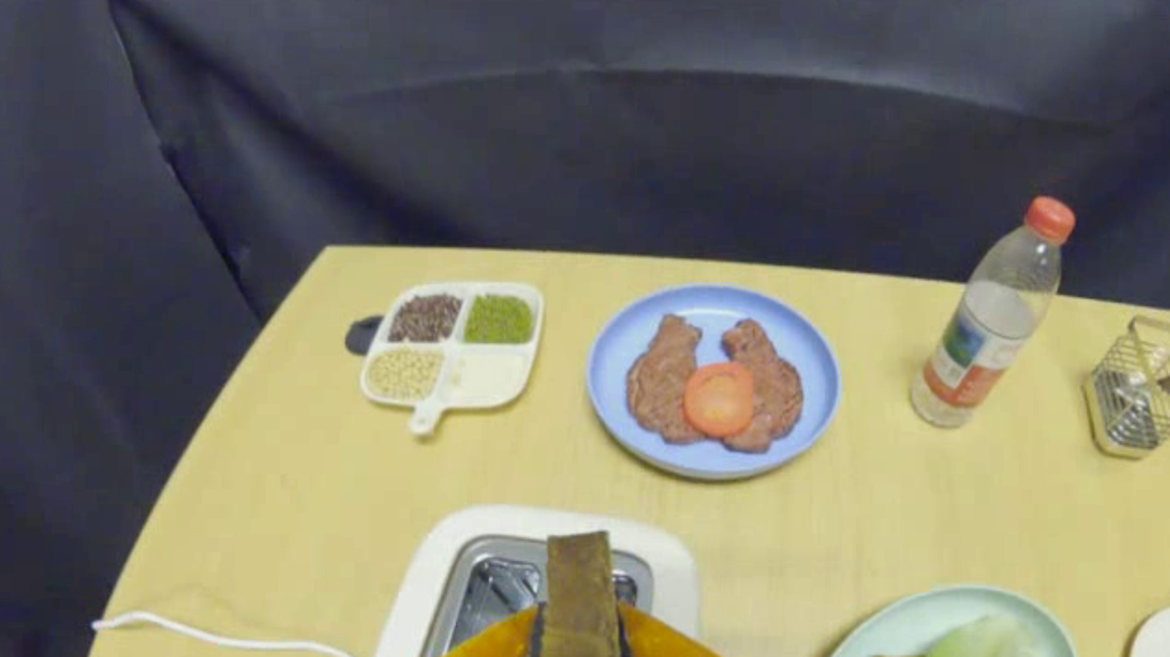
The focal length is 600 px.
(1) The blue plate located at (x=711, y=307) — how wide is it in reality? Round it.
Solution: 21 cm.
